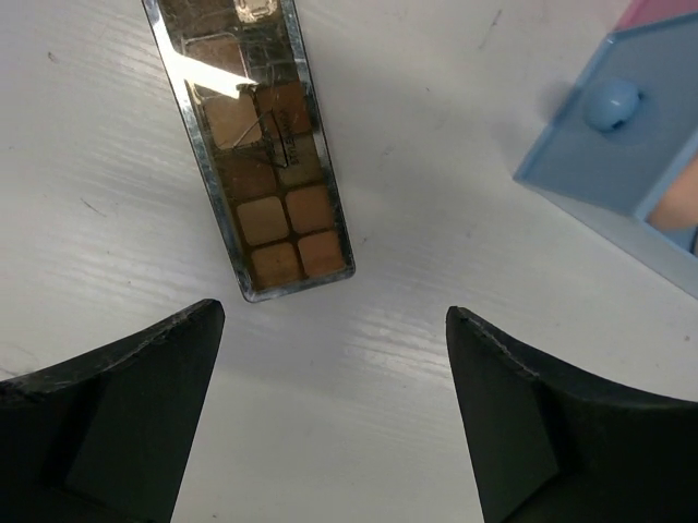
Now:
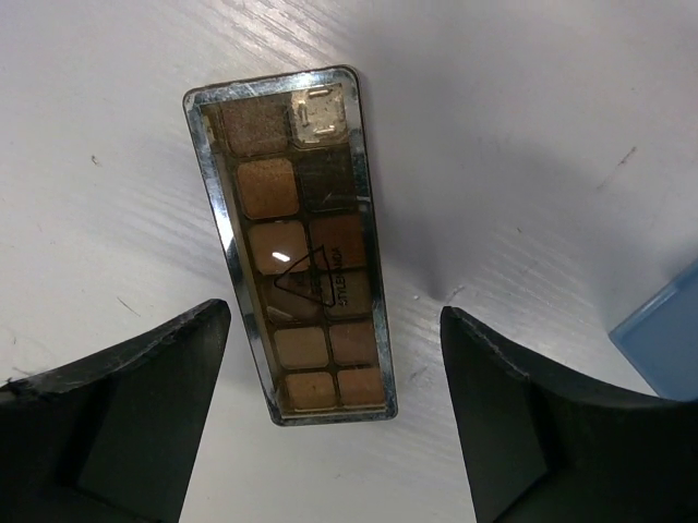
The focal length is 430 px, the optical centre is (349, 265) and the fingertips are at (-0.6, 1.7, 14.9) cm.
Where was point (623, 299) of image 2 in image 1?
[517, 143]
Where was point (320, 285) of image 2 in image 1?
[273, 147]
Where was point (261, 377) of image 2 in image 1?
[230, 254]
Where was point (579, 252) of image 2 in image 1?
[476, 104]
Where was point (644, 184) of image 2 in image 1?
[512, 42]
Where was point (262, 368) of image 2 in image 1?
[229, 247]
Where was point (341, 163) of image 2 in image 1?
[278, 30]
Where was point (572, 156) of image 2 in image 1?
[455, 20]
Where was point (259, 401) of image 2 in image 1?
[229, 278]
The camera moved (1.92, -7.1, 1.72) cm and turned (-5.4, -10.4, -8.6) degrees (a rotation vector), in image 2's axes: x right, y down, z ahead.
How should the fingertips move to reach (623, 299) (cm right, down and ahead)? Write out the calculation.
In image 1: (517, 143)
Lens distortion: small
Corrected for the turn = (517, 143) rotated by (5.4, 10.4, 8.6) degrees = (645, 120)
Shift in y = 120 - 299 = -179 px
Pixels from centre = 120 - 265 = -145 px
Depth = (focal length × move down - pixels from centre × move ahead) / shift = (430 × (-7.1) - (-145) × 1.72) / (-179) = (-3053 - (-249.4)) / (-179) = -2803.6 / (-179) = 15.7 cm
Right of the camera ≈ 10.2 cm
Down from the camera ≈ 1.2 cm
From the fingertips = (right, down, depth) - fingertips = (10.2, 1.2, 15.7) - (-0.6, 1.7, 14.9) = (10.8, -0.5, 0.8) cm
Between the fingers? no
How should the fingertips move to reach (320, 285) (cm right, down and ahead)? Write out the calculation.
In image 1: (273, 147)
Lens distortion: small
Corrected for the turn = (273, 147) rotated by (5.4, 10.4, 8.6) degrees = (372, 99)
Shift in y = 99 - 285 = -186 px
Pixels from centre = 99 - 265 = -166 px
Depth = (focal length × move down - pixels from centre × move ahead) / shift = (430 × (-7.1) - (-166) × 1.72) / (-186) = (-3053 - (-285.52)) / (-186) = -2767.48 / (-186) = 14.9 cm
Right of the camera = (x - centre x) × depth / focal length = (320 - 349) × 14.9 / 430 = -1.0 cm
Down from the camera = (y - centre y) × depth / focal length = (285 - 265) × 14.9 / 430 = 0.7 cm
From the fingertips = (right, down, depth) - fingertips = (-1.0, 0.7, 14.9) - (-0.6, 1.7, 14.9) = (-0.4, -1.0, 0.0) cm
Between the fingers? maybe
